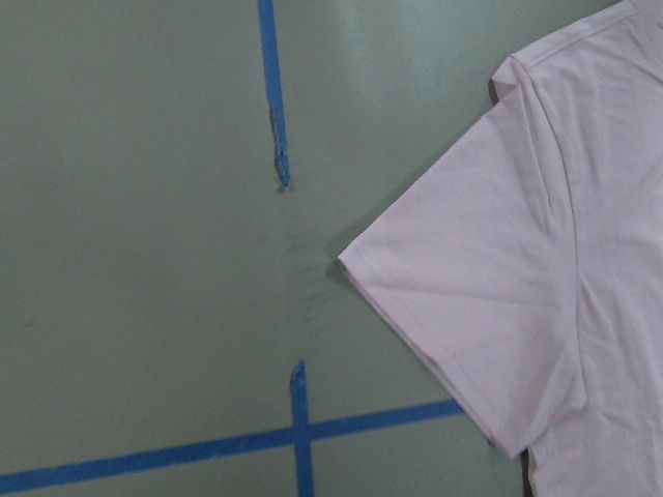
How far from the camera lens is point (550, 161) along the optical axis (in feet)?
1.156

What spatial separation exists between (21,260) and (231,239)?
115mm

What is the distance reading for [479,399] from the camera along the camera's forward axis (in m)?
0.318

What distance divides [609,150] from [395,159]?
175 mm

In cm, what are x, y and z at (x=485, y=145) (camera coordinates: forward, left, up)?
(34.1, -10.8, 7.5)

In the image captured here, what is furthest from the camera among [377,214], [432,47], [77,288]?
[432,47]

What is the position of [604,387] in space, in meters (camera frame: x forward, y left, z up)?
(0.341, -0.193, -0.097)

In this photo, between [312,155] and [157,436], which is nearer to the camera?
[157,436]

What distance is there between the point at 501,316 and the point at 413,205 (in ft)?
0.319

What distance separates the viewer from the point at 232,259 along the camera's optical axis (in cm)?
29.2

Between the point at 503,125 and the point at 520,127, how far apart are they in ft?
0.045

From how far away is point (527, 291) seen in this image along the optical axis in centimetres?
33.6

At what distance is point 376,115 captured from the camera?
1.067 ft

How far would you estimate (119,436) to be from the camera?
10.50 inches

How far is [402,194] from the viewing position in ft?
1.061

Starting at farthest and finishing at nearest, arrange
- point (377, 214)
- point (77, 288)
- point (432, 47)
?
point (432, 47) > point (377, 214) > point (77, 288)

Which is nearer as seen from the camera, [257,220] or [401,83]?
[257,220]

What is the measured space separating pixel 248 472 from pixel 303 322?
0.092 metres

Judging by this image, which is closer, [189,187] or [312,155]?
[189,187]

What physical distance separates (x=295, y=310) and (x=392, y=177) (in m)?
0.109

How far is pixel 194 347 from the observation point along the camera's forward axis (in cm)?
28.1

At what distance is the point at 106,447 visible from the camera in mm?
264

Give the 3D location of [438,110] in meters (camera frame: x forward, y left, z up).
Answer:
(0.337, -0.074, 0.099)
